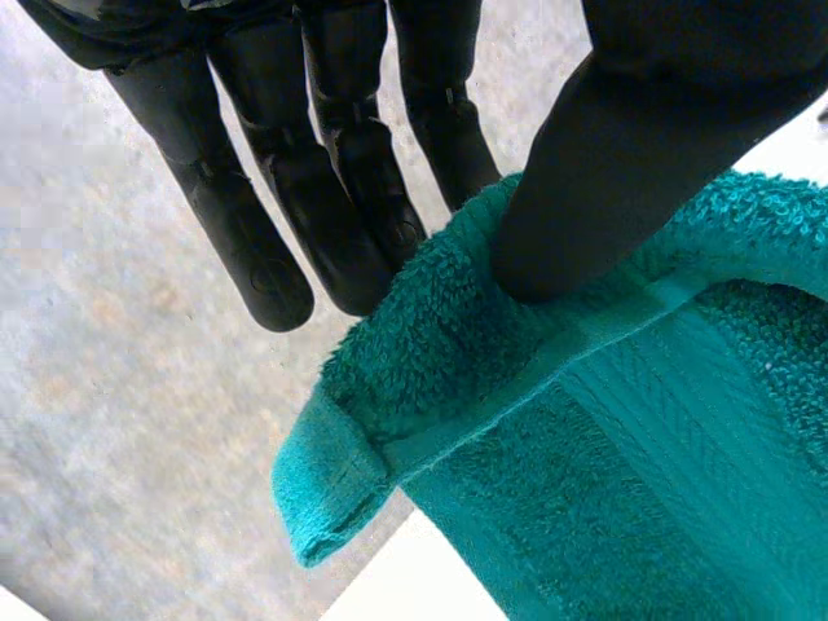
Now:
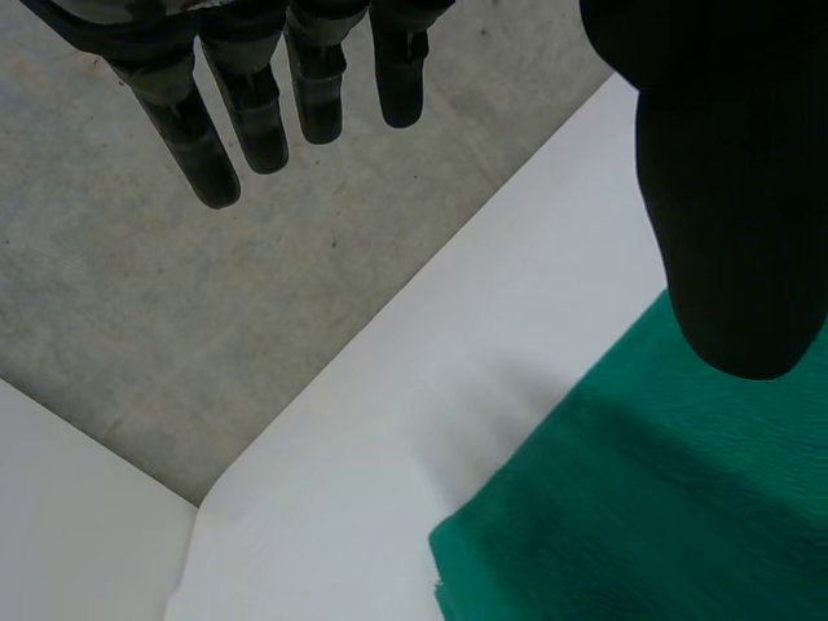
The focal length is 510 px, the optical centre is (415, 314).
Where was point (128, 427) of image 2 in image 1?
out of view
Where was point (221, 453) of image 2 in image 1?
out of view
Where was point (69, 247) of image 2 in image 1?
[123, 466]
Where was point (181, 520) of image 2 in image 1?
out of view
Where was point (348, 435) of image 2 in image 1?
out of view
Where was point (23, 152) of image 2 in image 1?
[95, 379]
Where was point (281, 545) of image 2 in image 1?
out of view
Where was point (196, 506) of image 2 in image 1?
out of view
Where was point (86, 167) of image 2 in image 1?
[149, 389]
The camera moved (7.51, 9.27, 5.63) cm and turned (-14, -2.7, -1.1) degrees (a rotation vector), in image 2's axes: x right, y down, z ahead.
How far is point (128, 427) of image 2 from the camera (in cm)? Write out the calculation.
In image 1: out of view, so can't triangulate
Estimated depth: about 60.4 cm
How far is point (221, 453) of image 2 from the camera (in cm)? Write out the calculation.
In image 1: out of view, so can't triangulate
Estimated depth: about 64.0 cm
